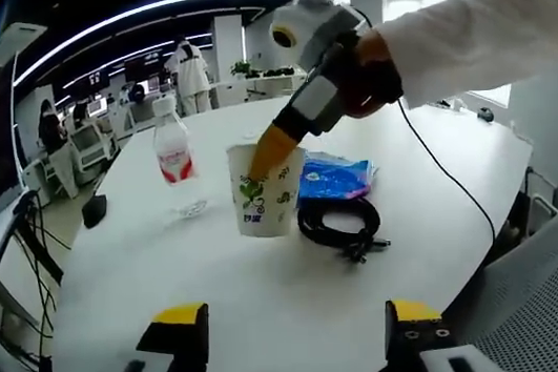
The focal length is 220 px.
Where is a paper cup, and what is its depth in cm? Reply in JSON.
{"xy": [266, 202], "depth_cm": 18.6}
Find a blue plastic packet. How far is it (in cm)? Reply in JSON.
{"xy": [329, 177], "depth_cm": 32.7}
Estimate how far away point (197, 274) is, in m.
0.227
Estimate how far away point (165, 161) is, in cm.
24.5
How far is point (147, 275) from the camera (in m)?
0.219
